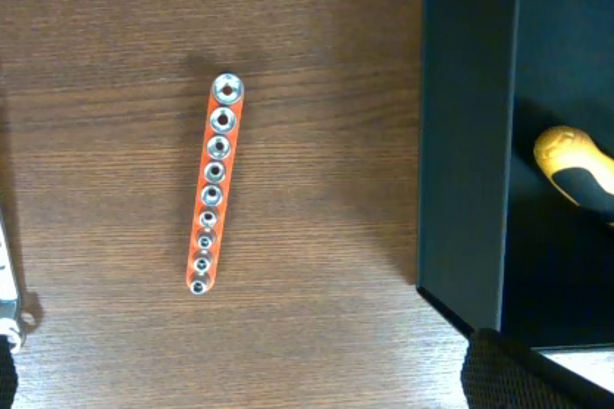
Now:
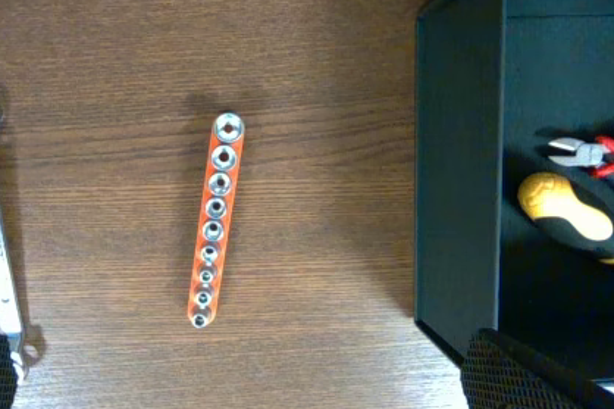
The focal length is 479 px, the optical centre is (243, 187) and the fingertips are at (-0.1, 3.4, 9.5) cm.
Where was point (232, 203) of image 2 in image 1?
[231, 168]
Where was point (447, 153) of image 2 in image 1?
[455, 112]
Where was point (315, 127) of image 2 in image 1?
[316, 89]
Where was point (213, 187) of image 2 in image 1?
[212, 151]
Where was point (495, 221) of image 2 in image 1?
[506, 175]
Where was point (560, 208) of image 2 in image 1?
[581, 159]
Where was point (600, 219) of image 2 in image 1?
out of view
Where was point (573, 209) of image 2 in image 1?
[594, 161]
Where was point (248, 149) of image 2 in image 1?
[248, 112]
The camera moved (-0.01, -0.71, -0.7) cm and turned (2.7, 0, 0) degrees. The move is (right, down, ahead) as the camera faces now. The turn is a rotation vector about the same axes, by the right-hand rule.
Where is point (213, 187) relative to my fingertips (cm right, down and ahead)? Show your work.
Match in image 1: (212, 151)
Lens distortion: small
Without the rotation = (212, 151) rotated by (-2.7, 0, 0) degrees = (212, 174)
Shift in y = 174 - 187 = -13 px
Pixels from centre = 174 - 187 = -13 px
Depth = (focal length * move down - pixels from centre * move ahead) / shift = (479 * (-0.71) - (-13) * (-0.7)) / (-13) = (-340.09 - 9.1) / (-13) = -349.19 / (-13) = 26.9 cm
Right of the camera = (x - centre x) * depth / focal length = (213 - 243) * 26.9 / 479 = -1.7 cm
Down from the camera = (y - centre y) * depth / focal length = (187 - 187) * 26.9 / 479 = 0.0 cm
From the fingertips = (right, down, depth) - fingertips = (-1.7, 0.0, 26.9) - (-0.1, 3.4, 9.5) = (-1.6, -3.4, 17.4) cm
If I closed now, would that point be between the fingertips? no
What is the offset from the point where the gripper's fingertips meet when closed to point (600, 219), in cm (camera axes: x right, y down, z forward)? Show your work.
Match in image 1: out of view, so can't triangulate
Estimated depth ≈ 25.2 cm
Right of the camera ≈ 19.1 cm
Down from the camera ≈ 1.7 cm
From the fingertips = (right, down, depth) - fingertips = (19.1, 1.7, 25.2) - (-0.1, 3.4, 9.5) = (19.2, -1.7, 15.7) cm
If I closed now, would that point be between the fingertips? no
